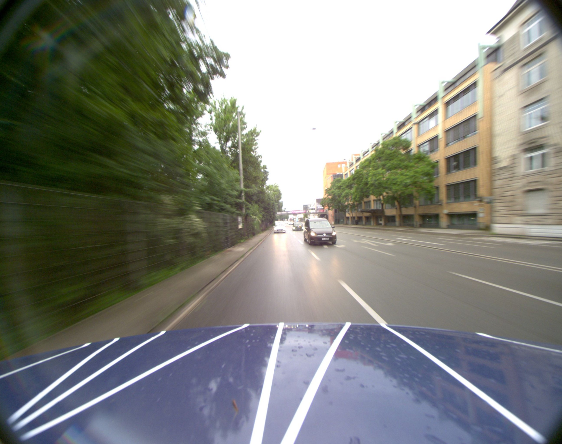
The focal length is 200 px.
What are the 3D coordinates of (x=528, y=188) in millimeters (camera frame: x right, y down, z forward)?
(19530, -2832, 15631)

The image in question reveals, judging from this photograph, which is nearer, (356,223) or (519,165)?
(519,165)

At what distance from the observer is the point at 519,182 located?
52.9ft

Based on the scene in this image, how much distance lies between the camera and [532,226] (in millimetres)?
13346

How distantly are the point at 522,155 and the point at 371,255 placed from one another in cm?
1839

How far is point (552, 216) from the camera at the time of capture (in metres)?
14.4

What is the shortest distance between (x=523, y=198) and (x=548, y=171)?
2451 millimetres

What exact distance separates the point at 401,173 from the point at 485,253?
2204 centimetres

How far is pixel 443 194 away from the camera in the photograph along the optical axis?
29842 millimetres

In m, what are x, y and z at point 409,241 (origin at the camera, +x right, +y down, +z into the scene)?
(8.77, 1.20, 13.56)

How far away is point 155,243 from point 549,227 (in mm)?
21584

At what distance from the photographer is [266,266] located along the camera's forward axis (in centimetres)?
773

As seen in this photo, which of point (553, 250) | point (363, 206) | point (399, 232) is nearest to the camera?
point (553, 250)

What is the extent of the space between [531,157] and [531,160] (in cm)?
48

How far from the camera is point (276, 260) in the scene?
8698mm

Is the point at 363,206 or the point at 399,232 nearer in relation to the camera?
the point at 399,232

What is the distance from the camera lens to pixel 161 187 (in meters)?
5.22

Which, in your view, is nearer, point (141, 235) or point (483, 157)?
point (141, 235)

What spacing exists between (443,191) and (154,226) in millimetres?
37218

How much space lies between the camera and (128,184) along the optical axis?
4.02 m

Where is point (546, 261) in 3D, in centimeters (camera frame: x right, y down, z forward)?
(501, 71, 374)

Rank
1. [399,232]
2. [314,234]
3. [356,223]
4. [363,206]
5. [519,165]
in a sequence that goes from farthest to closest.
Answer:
1. [363,206]
2. [356,223]
3. [399,232]
4. [519,165]
5. [314,234]

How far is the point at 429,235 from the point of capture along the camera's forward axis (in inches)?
740
